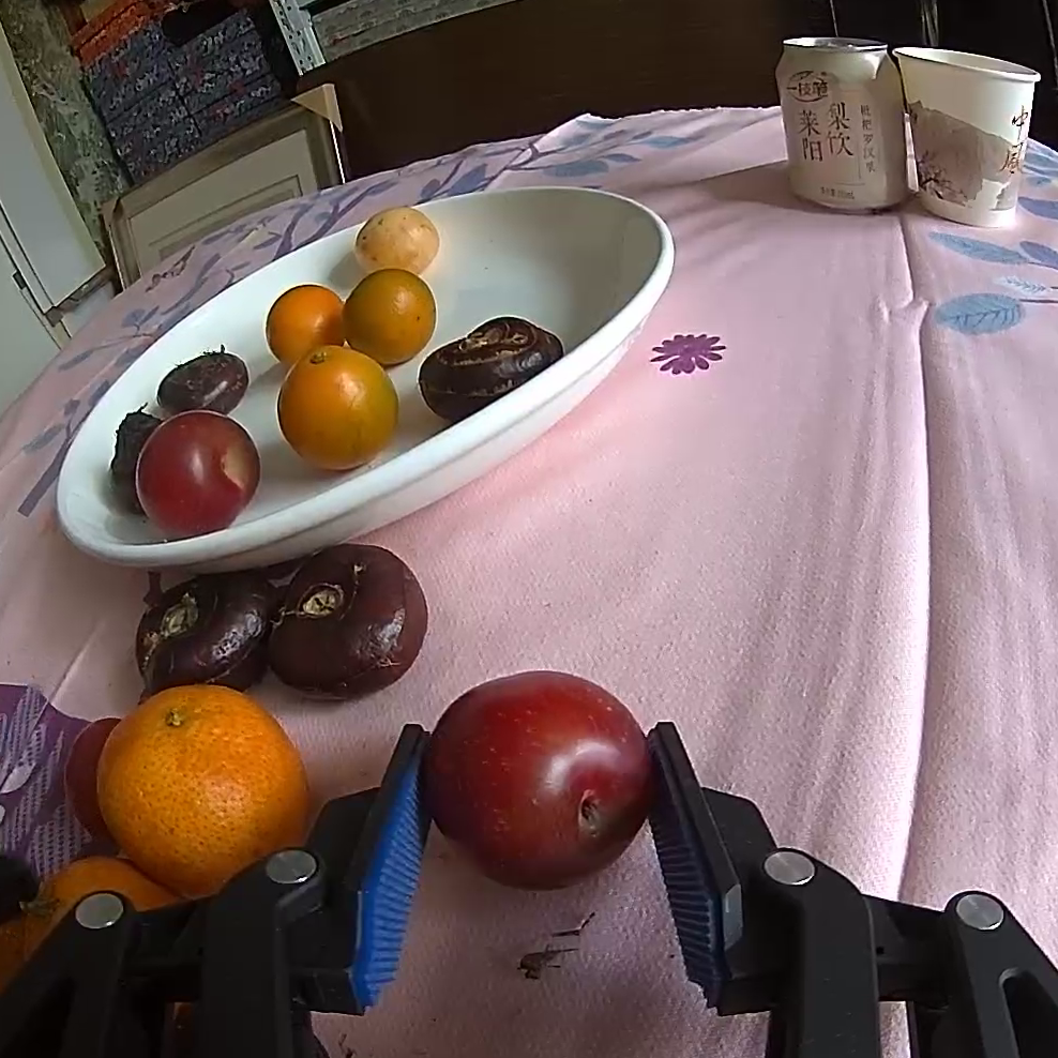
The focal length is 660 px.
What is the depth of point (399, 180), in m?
0.453
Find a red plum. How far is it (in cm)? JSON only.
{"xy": [541, 774], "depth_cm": 9.8}
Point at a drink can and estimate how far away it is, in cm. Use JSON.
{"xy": [841, 121], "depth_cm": 23.1}
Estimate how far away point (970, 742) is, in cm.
10.7
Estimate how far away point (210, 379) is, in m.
0.243
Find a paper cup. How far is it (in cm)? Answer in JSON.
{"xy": [969, 132], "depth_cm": 19.7}
